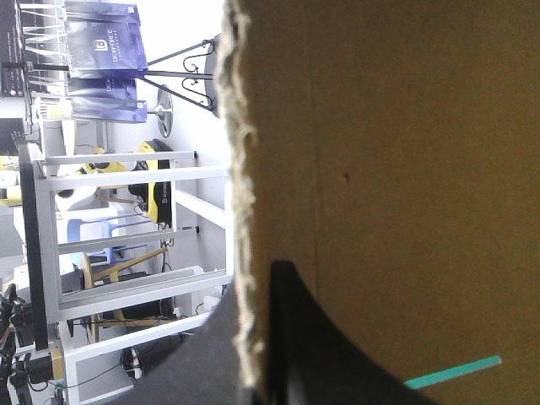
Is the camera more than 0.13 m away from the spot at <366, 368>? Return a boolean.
False
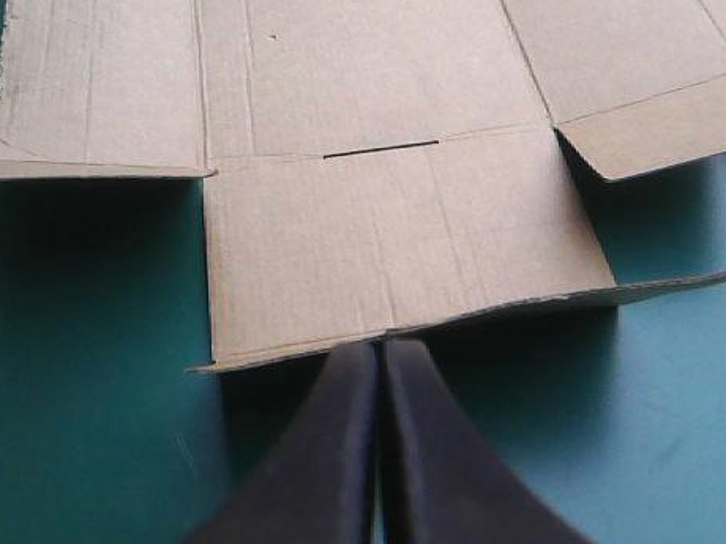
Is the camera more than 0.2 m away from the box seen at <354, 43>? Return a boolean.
True
